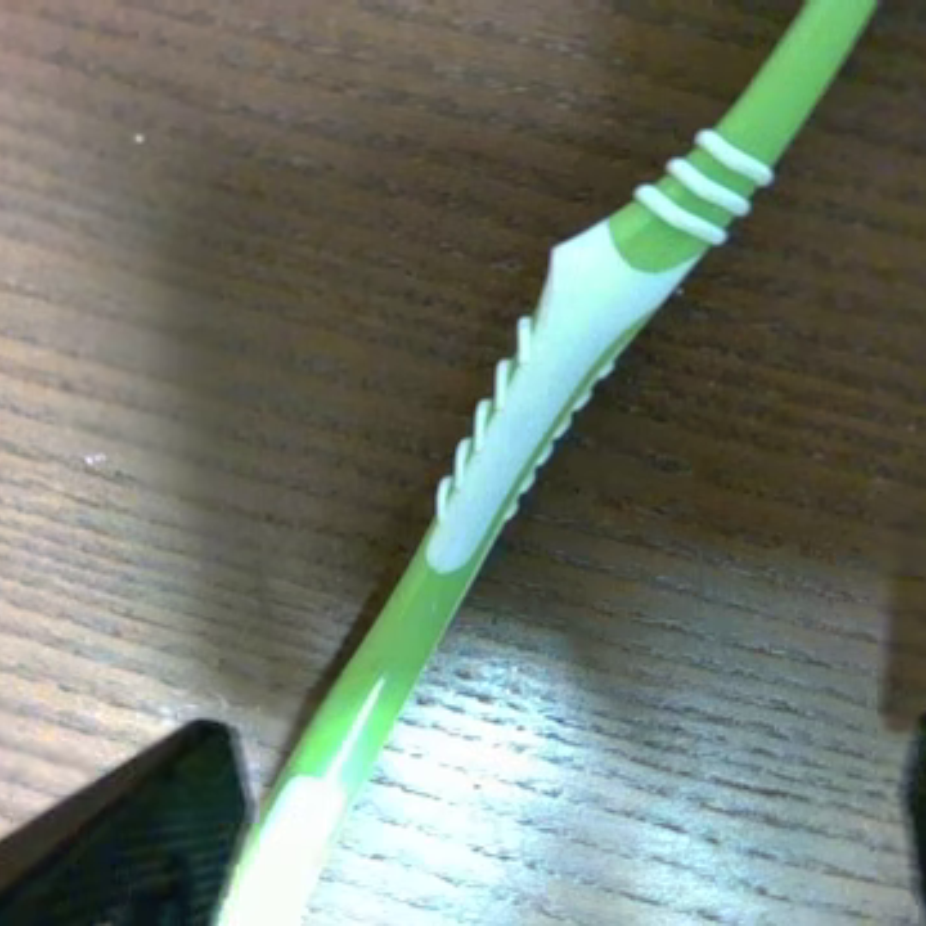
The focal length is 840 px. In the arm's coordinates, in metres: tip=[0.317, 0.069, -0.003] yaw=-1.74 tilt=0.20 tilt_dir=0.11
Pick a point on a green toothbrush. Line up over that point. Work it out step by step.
Green toothbrush: pixel (528, 443)
Spot straight below the gripper: (550, 714)
Gap right in the image ≈ -0.002 m
Gap up in the image ≈ 0.036 m
Image right, in the arm's axes = (cos(yaw), sin(yaw)) = (cos(-1.74), sin(-1.74)) = (-0.168, -0.986)
Image up, in the arm's axes = (-sin(yaw), cos(yaw)) = (0.986, -0.168)
Move = gap right × image right + gap up × image up = -0.002 × (-0.168, -0.986) + 0.036 × (0.986, -0.168) = (0.036, -0.004) m
Goal = tip + move = (0.317, 0.069) + (0.036, -0.004) = (0.353, 0.065) m
Length of the move = √(0.036² + (-0.004)²) = 0.036 m
Lined up before moving (within 0.02 m)? 0.036 ≥ 0.02, so no
